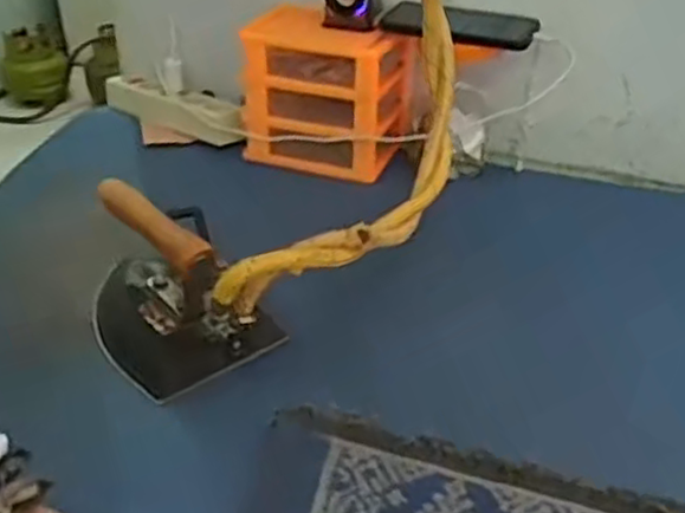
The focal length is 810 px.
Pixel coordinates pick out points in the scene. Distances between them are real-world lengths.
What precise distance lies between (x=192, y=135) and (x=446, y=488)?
0.599 meters

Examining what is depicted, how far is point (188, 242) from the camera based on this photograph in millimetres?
662

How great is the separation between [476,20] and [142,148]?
441mm

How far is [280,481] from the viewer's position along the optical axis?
1.942ft

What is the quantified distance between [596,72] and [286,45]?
370 mm

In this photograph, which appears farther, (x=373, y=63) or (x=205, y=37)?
(x=205, y=37)

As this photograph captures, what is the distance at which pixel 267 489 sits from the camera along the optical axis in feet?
1.924

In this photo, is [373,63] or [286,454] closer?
[286,454]

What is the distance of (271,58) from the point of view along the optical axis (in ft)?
3.065

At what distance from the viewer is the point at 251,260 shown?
24.48 inches

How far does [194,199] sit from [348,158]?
190mm

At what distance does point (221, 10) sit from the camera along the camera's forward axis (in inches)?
63.46

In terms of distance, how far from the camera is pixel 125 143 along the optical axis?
103.1 cm

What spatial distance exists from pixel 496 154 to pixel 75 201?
0.499 meters

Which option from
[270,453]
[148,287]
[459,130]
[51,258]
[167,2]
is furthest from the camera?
[167,2]

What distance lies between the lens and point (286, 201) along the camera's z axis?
3.184ft

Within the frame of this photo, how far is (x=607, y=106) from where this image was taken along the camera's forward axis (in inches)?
38.42

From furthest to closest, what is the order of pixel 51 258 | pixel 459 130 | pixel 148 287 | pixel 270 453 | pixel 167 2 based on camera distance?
pixel 167 2 → pixel 459 130 → pixel 51 258 → pixel 148 287 → pixel 270 453

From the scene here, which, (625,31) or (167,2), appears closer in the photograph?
(625,31)

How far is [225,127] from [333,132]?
0.477 ft

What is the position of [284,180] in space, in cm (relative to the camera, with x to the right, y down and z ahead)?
(-7.0, -9.2, 97.8)

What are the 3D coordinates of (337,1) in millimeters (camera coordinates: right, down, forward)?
(-5, -296, 946)

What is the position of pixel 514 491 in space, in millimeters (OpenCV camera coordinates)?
(125, 171, 584)
